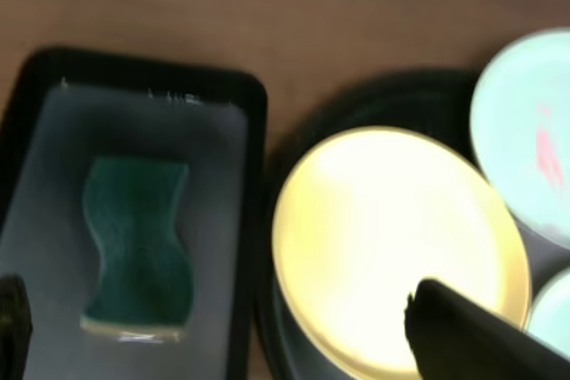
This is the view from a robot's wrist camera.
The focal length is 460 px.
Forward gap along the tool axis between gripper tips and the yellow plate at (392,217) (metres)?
roughly 0.221 m
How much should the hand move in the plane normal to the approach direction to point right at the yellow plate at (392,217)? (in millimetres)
133 mm right and 139 mm down
